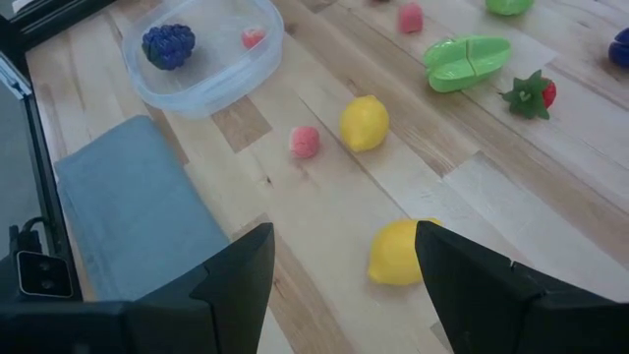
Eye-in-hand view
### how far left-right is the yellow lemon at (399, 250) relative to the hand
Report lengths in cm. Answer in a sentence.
Lining my fingers up with the yellow lemon at (399, 250) takes a sideways move of 4.6 centimetres right.

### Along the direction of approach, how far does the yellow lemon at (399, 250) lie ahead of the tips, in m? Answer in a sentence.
To be level with the yellow lemon at (399, 250), the gripper must still advance 0.090 metres.

